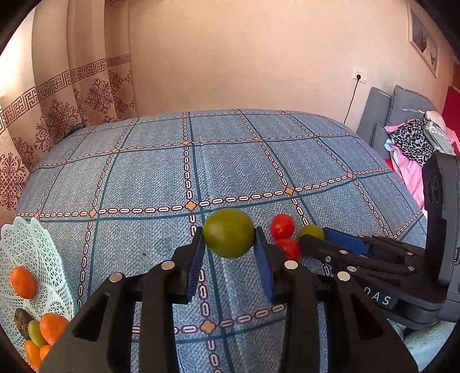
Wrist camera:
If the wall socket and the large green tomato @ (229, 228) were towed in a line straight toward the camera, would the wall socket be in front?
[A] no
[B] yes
[A] no
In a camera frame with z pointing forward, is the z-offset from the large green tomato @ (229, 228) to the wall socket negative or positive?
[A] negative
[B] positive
[B] positive
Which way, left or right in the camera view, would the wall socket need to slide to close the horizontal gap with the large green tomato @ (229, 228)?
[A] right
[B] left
[B] left
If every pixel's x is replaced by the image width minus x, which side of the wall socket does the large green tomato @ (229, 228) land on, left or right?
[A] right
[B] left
[A] right
